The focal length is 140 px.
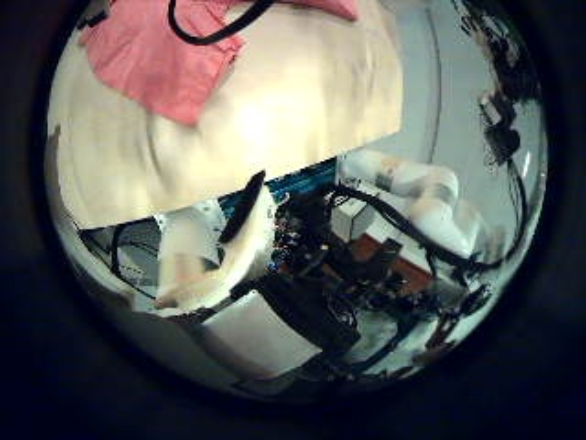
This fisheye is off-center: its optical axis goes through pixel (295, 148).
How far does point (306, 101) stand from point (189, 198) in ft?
0.838

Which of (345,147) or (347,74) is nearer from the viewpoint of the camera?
(347,74)

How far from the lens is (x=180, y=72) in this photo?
11.4 centimetres

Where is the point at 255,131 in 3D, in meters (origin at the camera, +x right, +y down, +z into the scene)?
(-0.061, -0.027, 0.207)

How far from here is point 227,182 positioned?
0.664 ft

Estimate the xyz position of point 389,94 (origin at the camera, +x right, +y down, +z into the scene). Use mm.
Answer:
(339, -195, 419)

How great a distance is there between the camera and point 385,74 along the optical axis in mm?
380

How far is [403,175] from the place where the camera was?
0.262 metres

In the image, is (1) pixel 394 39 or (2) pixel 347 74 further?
(1) pixel 394 39

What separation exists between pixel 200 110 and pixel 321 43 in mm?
244

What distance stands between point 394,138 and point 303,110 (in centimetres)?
106.5

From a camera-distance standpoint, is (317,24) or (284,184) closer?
(317,24)

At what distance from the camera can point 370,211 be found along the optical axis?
112.7 centimetres

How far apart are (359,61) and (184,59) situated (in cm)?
36.6

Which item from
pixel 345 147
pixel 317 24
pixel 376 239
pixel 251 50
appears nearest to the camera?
pixel 251 50

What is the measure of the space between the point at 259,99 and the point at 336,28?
240 mm

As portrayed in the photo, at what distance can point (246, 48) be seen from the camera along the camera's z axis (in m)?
0.165

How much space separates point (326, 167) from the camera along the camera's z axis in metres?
0.391

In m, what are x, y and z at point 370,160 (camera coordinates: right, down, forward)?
(0.201, 0.032, 0.340)

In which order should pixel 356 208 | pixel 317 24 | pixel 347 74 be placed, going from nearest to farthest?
pixel 317 24
pixel 347 74
pixel 356 208

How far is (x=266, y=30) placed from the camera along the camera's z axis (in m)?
0.170

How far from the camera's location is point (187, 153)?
0.160 metres

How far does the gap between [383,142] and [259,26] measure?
3.956 ft
